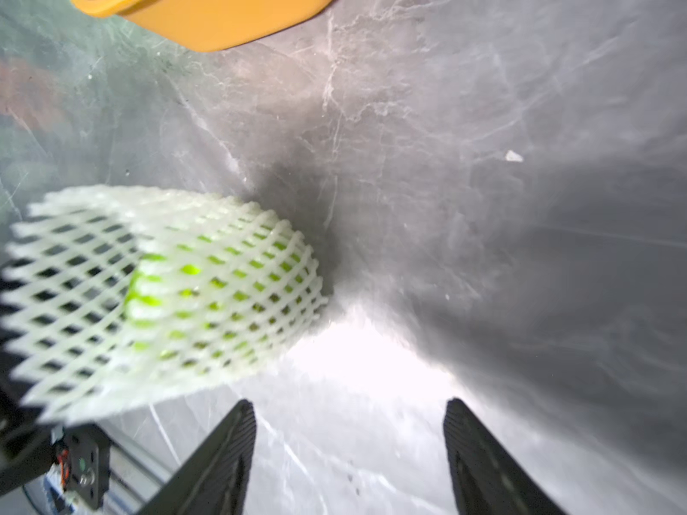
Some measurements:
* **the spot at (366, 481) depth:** 15.7 centimetres
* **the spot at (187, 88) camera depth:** 20.2 centimetres
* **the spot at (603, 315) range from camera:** 10.7 centimetres
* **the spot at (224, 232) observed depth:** 11.7 centimetres
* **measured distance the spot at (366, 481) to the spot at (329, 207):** 13.9 centimetres
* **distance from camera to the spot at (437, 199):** 13.0 centimetres
